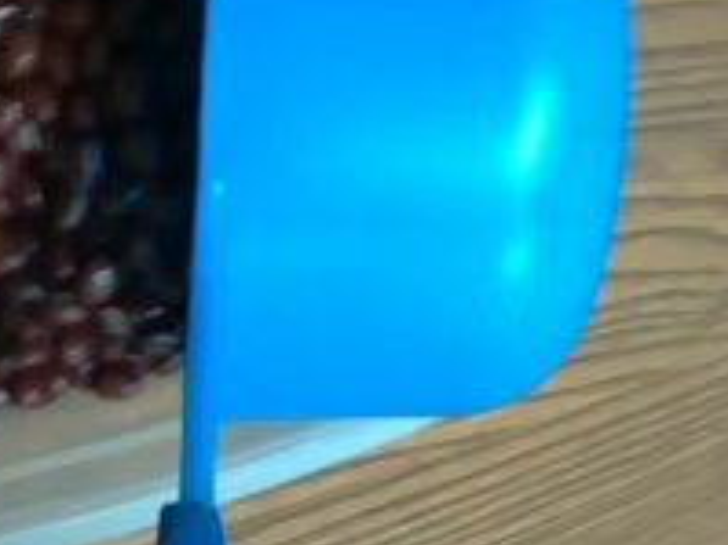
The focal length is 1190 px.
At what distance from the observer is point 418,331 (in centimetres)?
13.1

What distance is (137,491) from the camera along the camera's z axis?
0.529ft

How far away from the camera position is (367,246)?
0.410 ft

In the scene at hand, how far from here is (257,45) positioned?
12.0cm

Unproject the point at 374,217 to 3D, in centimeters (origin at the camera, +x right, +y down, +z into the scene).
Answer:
(0.1, -0.6, 12.4)

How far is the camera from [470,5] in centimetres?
12.5

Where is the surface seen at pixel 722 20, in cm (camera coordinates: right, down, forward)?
(10.3, -7.3, 35.8)

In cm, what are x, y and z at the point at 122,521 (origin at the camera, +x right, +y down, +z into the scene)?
(-3.3, 3.4, 16.0)

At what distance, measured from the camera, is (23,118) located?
0.542 feet

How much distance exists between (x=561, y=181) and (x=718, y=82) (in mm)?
253

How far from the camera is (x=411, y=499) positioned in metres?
0.31

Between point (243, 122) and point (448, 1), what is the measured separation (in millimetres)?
25

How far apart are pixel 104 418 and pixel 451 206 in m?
0.08

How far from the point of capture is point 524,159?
0.13 m

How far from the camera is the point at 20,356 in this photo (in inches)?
6.66
